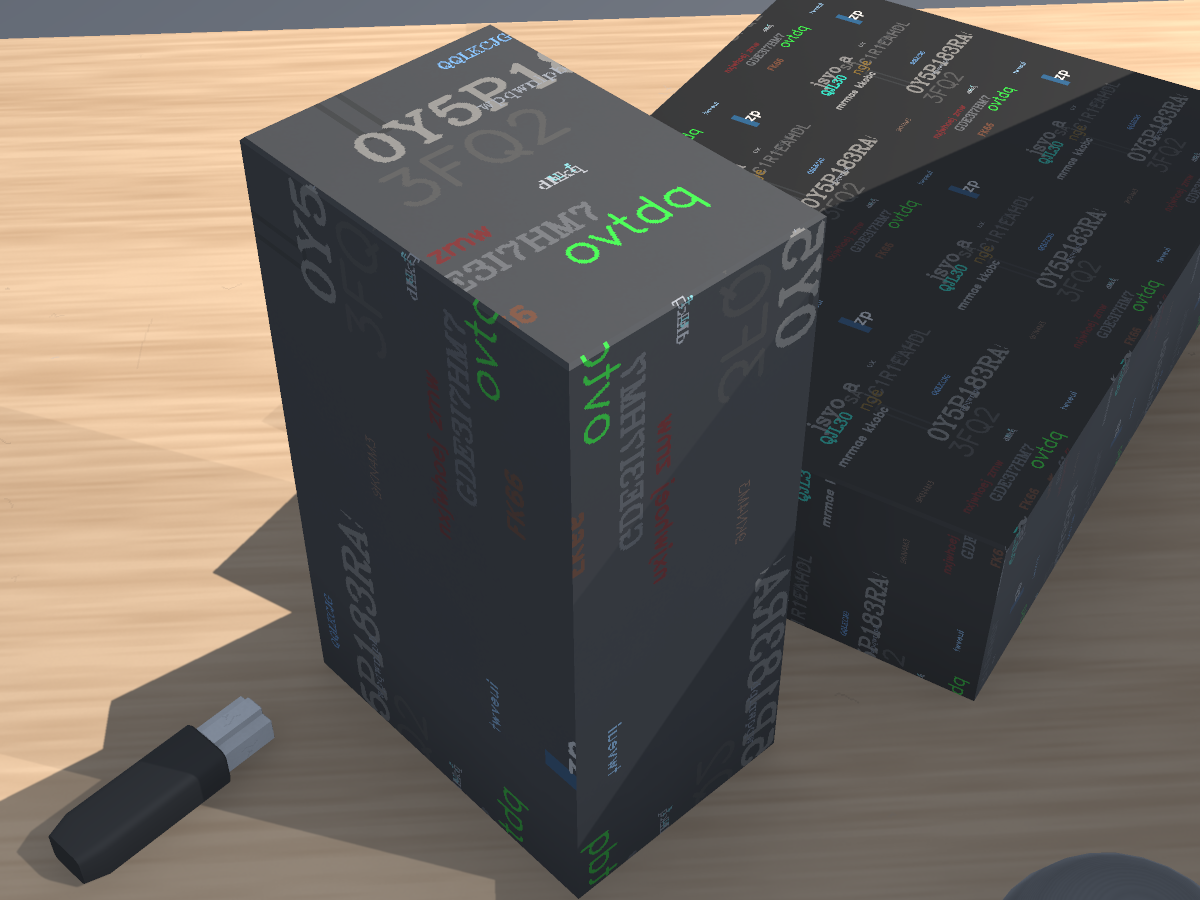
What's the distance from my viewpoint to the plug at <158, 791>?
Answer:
0.426 m
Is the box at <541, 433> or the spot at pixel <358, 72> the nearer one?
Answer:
the box at <541, 433>
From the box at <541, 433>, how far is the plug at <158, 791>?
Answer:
0.159 m
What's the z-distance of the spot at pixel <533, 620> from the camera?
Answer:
0.365 m
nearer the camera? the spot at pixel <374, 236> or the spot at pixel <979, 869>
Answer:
the spot at pixel <374, 236>
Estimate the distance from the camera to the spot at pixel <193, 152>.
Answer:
0.644 m
